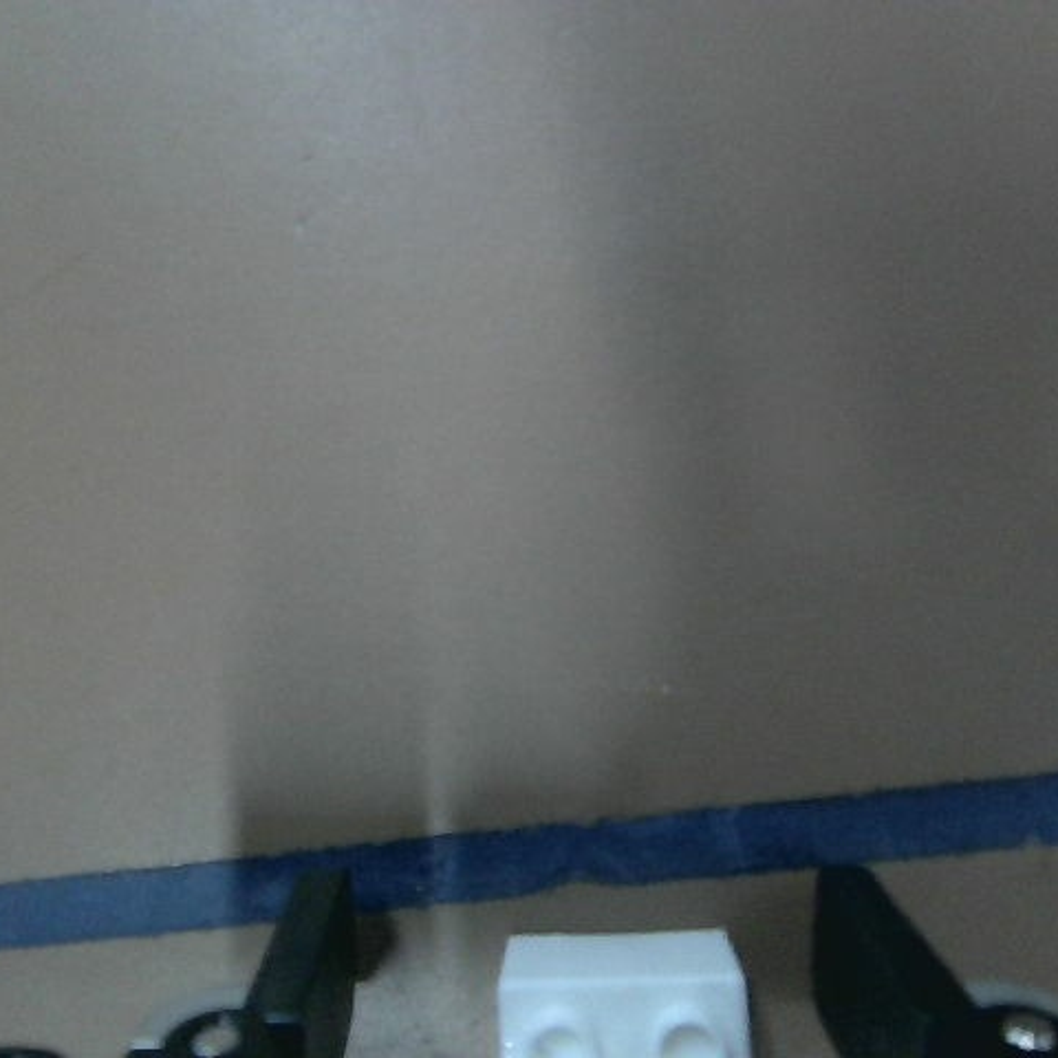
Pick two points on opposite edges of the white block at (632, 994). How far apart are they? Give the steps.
Actual size ≈ 3.3 cm
Endpoints: (499, 994), (746, 994)
Apparent size = 746 − 499 = 247 px
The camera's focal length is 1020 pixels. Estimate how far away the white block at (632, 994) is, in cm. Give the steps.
Depth = focal length × actual size ÷ apparent size = 1020 × 3.3 ÷ 247 = 13.6 cm
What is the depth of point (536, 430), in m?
0.165
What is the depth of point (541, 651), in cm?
16.3
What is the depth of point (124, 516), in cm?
17.0
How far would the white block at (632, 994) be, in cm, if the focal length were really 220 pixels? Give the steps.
Depth = focal length × actual size ÷ apparent size = 220 × 3.3 ÷ 247 = 2.9 cm
